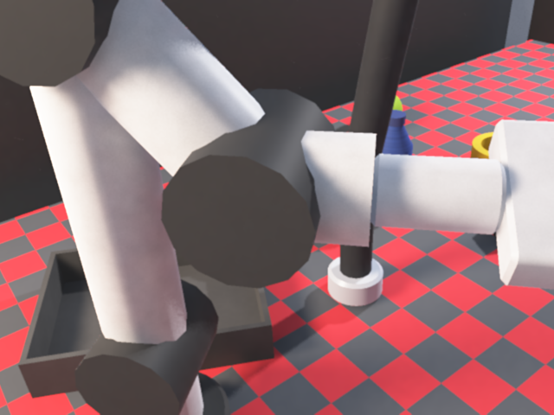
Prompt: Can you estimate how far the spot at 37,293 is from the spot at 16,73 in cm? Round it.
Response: 50 centimetres.

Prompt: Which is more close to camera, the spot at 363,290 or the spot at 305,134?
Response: The spot at 305,134.

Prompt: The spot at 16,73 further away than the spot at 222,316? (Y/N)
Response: N.

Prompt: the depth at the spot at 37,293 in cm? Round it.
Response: 75 centimetres.

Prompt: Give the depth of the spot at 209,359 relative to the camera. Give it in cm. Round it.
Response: 61 centimetres.

